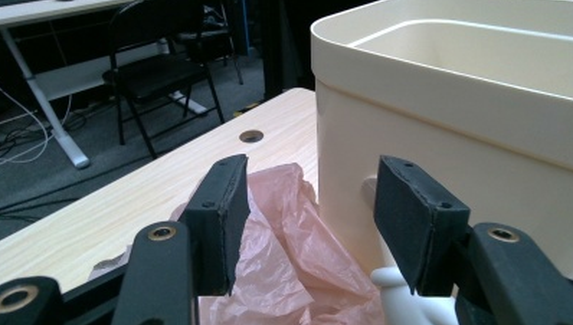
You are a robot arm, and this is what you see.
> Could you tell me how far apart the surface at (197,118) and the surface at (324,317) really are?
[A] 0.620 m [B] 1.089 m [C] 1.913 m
C
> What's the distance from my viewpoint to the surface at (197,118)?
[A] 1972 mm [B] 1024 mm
A
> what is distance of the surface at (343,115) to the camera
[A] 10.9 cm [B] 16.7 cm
B
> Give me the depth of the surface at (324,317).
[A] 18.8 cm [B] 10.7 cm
A
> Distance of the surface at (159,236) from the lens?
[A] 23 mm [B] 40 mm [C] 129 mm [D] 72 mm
D
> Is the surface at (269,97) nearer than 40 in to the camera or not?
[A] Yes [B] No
B
